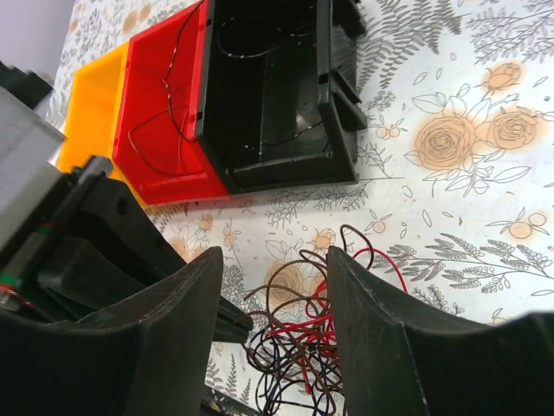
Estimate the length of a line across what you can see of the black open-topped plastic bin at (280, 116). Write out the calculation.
Physical size: about 12.6 cm
Opposite edges: (200, 97), (357, 97)
Size in pixels = 357 - 200 = 157 px
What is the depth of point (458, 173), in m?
0.236
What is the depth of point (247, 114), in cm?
32.2
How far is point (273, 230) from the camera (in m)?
0.313
